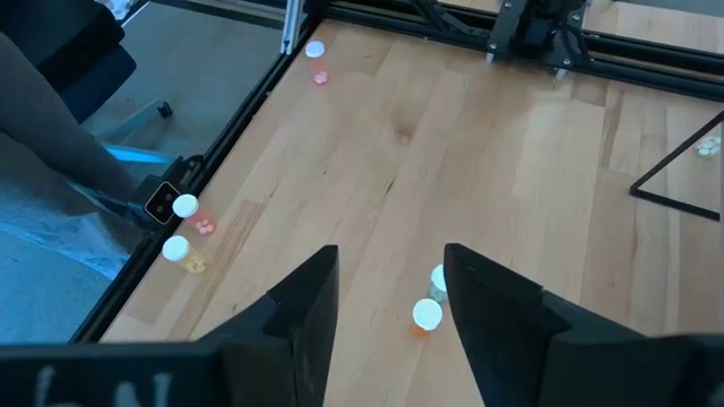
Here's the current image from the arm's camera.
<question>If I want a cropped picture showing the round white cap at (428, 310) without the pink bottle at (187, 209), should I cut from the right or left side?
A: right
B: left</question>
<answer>B</answer>
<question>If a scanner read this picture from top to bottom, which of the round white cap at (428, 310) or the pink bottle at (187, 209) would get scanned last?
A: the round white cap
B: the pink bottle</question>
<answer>A</answer>
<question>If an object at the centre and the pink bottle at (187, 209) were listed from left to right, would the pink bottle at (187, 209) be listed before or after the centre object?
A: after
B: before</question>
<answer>B</answer>
